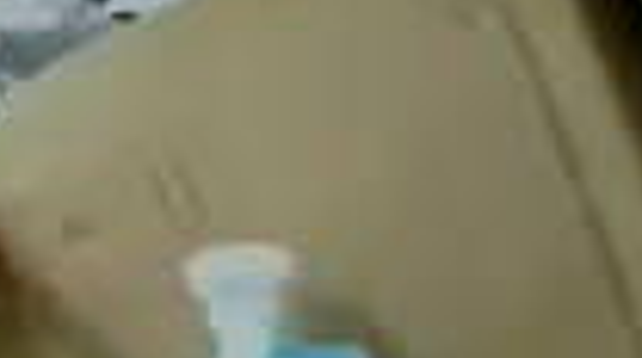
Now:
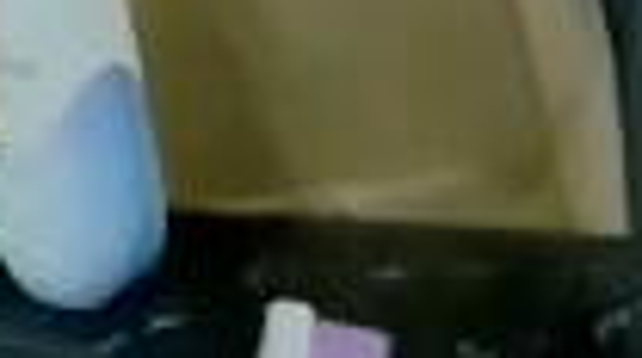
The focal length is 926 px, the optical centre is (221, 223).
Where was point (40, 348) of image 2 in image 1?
out of view
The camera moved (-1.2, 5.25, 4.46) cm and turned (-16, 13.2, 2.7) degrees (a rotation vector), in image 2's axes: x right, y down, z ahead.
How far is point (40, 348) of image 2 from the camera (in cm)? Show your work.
In image 1: out of view, so can't triangulate
Estimated depth ≈ 30.7 cm
